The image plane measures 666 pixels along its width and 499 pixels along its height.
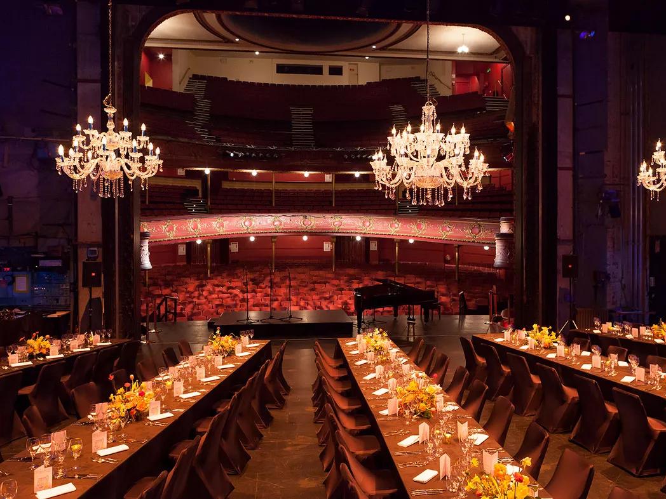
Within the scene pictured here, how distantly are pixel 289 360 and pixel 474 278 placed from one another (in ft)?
38.3

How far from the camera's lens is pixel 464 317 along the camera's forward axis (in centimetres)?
1417

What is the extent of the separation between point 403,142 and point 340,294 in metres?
10.8

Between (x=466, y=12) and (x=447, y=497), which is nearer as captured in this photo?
(x=447, y=497)

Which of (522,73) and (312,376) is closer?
(312,376)

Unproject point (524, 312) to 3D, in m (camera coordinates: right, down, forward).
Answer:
(3.91, 1.29, 10.38)

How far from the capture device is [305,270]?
845 inches

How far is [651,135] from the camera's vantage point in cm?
1112

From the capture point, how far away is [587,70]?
34.3ft

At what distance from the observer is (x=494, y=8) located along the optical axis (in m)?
9.97

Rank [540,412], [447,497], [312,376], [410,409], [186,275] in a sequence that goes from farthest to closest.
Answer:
1. [186,275]
2. [312,376]
3. [540,412]
4. [410,409]
5. [447,497]

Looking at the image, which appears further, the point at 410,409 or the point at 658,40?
the point at 658,40

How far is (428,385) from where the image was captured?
490 centimetres

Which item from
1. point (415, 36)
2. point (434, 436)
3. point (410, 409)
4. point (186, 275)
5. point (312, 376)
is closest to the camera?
point (434, 436)

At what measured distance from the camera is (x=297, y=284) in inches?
734

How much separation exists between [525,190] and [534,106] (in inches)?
68.2

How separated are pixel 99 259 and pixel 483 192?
16757 millimetres

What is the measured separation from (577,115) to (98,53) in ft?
31.1

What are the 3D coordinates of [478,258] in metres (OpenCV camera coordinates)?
(6.51, 0.41, 22.77)

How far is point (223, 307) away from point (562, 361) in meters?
11.7

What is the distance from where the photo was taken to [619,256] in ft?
35.3

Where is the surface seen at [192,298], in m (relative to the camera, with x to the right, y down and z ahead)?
(-4.46, 1.55, 16.64)

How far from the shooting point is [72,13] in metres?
9.89
